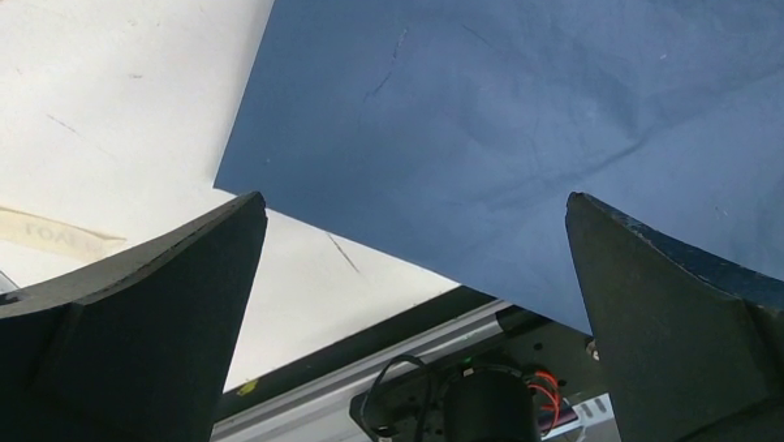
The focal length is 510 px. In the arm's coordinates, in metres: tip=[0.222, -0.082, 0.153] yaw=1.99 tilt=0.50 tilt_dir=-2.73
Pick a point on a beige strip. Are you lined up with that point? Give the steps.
Beige strip: pixel (80, 240)
Spot straight below the gripper: (424, 91)
Gap right in the image: about -0.219 m
Gap up in the image: about -0.095 m
Image right, in the arm's axes = (cos(yaw), sin(yaw)) = (cos(1.99), sin(1.99)) = (-0.407, 0.913)
Image up, in the arm's axes = (-sin(yaw), cos(yaw)) = (-0.913, -0.407)
Move = gap right * image right + gap up * image up = -0.219 * (-0.407, 0.913) + (-0.095) * (-0.913, -0.407) = (0.176, -0.161) m
Goal = tip + move = (0.222, -0.082) + (0.176, -0.161) = (0.398, -0.243) m
Distance to move = sqrt(0.176^2 + (-0.161)^2) = 0.239 m
Lined up (within 0.02 m)? 0.239 >= 0.02, so no
